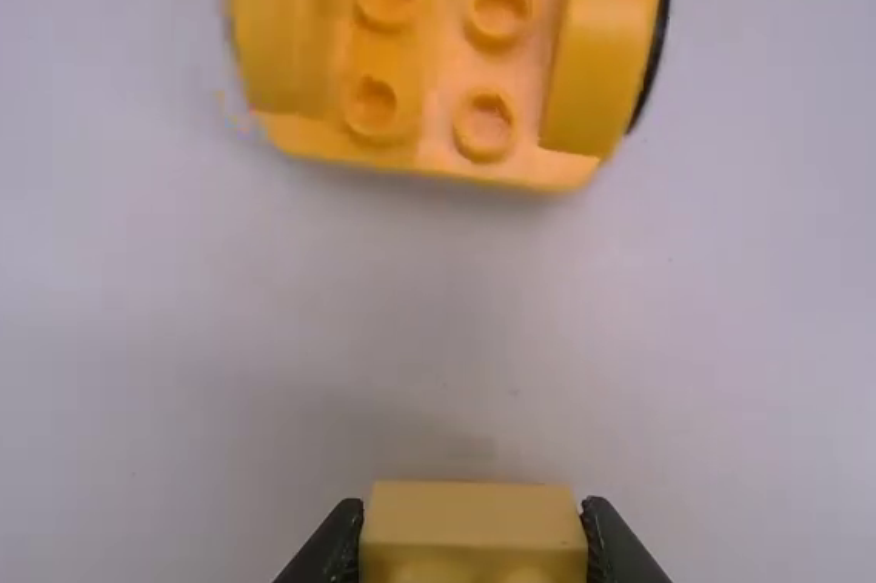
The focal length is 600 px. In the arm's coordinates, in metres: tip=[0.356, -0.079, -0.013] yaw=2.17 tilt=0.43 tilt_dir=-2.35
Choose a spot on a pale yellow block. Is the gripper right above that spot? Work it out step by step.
Pale yellow block: at (471, 559)
Going straight down, the gripper lands at: (462, 536)
Error right in the image ~ 0.002 m
Error up in the image ~ 0.001 m
Image right, in the arm's axes = (cos(yaw), sin(yaw)) = (cos(2.17), sin(2.17)) = (-0.564, 0.826)
Image up, in the arm's axes = (-sin(yaw), cos(yaw)) = (-0.826, -0.564)
Move = error right * image right + error up * image up = 0.002 * (-0.564, 0.826) + 0.001 * (-0.826, -0.564) = (-0.002, 0.001) m
Goal = tip + move = (0.356, -0.079) + (-0.002, 0.001) = (0.354, -0.078) m
Distance to move = sqrt((-0.002)**2 + 0.001**2) = 0.002 m
Lined up (within 0.02 m)? 0.002 < 0.02, so yes
